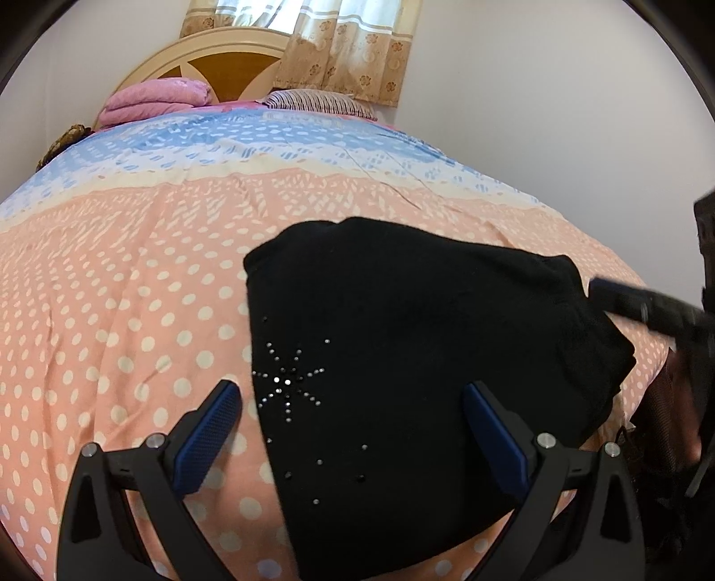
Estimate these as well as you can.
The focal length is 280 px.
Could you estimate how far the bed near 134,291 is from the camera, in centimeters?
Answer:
Approximately 15.3 centimeters.
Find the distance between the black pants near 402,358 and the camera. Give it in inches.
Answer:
About 4.6 inches.
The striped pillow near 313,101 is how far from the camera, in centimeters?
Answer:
Roughly 118.9 centimeters from the viewpoint.
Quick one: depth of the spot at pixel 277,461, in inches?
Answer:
3.7 inches or so.
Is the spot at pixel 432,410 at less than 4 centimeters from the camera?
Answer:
no
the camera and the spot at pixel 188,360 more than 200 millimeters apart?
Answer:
no
